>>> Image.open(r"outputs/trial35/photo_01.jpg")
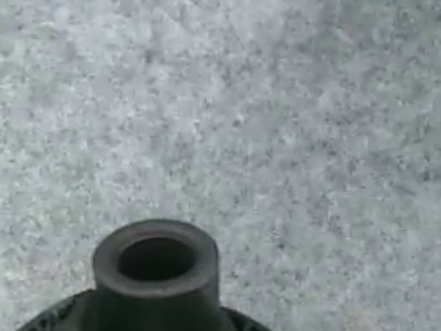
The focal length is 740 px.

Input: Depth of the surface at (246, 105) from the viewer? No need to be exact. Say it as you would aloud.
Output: Two hundred sixty-three millimetres
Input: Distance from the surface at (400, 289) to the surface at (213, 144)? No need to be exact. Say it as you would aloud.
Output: Eighty-five millimetres
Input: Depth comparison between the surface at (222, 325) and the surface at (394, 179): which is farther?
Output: The surface at (394, 179)
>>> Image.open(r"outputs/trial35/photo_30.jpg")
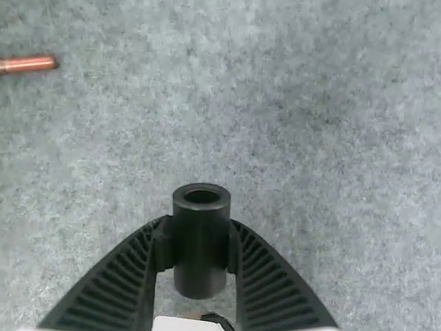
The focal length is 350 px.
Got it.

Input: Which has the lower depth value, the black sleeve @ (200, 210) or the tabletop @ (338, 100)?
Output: The black sleeve
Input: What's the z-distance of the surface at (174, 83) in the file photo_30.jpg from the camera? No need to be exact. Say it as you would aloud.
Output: Two hundred forty-two millimetres
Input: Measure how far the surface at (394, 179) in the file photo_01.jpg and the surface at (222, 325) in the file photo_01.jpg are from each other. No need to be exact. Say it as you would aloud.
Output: One hundred fifty-five millimetres
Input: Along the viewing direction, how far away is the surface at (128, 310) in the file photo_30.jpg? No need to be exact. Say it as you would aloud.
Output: Eighty-seven millimetres
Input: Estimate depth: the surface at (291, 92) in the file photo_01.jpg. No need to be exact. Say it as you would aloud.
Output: Two hundred sixty-three millimetres
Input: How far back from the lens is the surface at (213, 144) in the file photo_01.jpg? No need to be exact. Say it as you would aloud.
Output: Two hundred sixty-three millimetres
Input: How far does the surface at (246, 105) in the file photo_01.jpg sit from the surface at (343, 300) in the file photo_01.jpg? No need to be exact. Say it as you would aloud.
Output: Seventy-nine millimetres
